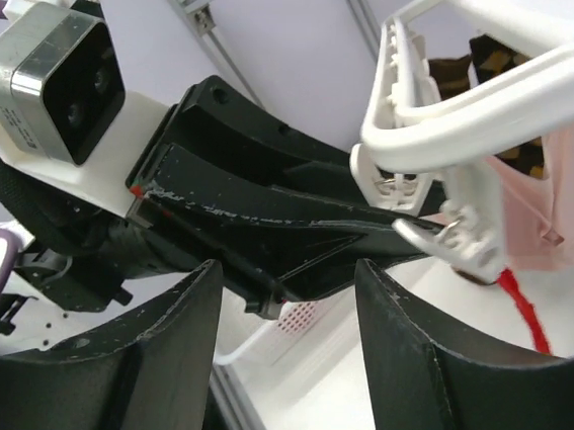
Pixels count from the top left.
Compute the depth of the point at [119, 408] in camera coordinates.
~0.063 metres
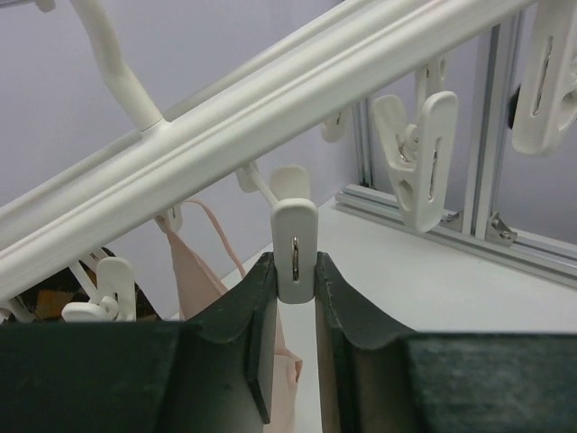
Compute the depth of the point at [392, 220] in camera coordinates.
~0.726 metres
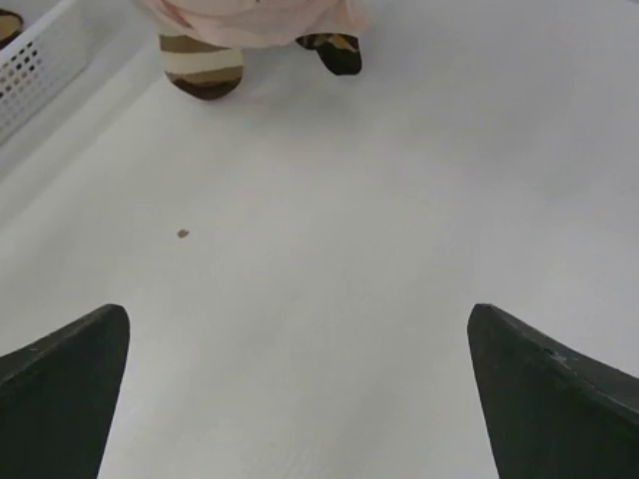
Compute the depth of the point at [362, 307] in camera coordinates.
~0.484 metres
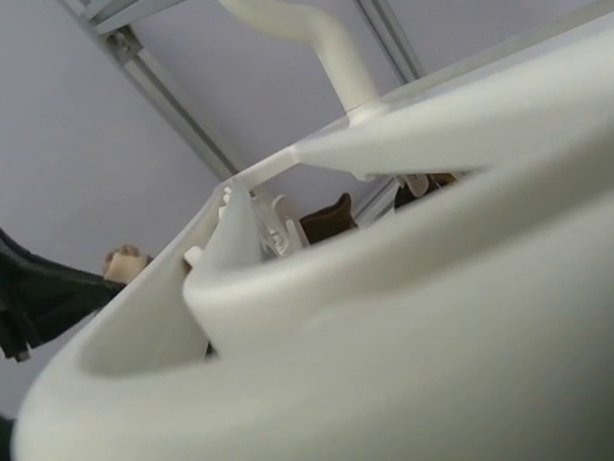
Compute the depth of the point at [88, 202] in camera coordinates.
~0.686 metres
